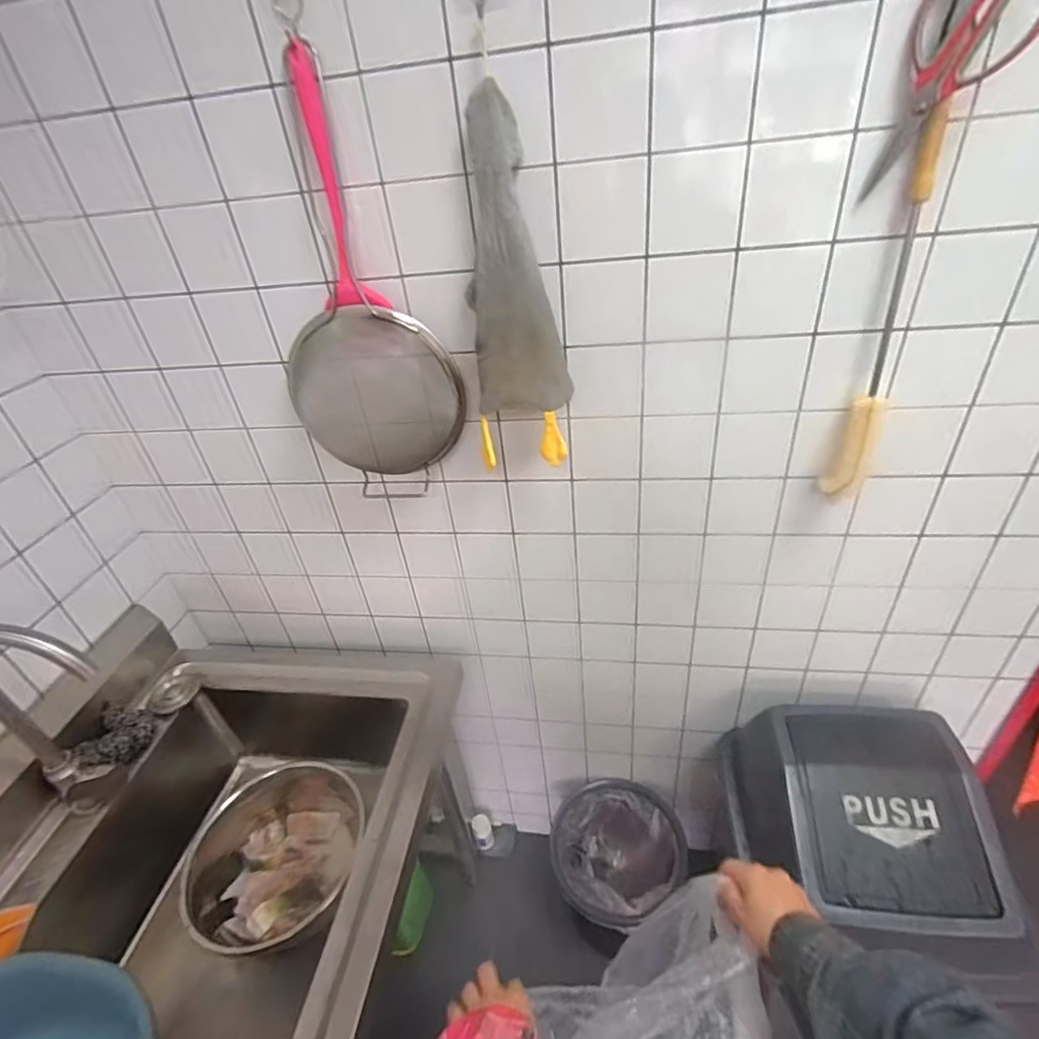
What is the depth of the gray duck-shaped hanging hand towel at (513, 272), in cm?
64.6
